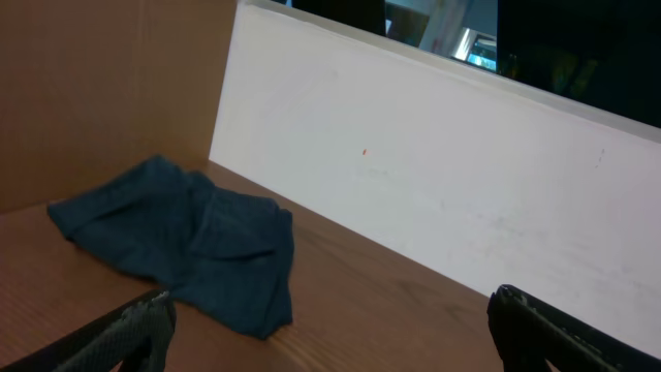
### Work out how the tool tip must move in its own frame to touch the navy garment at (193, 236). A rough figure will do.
Left: 19 centimetres, down: 19 centimetres and forward: 32 centimetres

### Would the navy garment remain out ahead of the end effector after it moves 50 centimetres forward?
Nope

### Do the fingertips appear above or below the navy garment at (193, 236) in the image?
Below

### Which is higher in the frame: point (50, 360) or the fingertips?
The fingertips

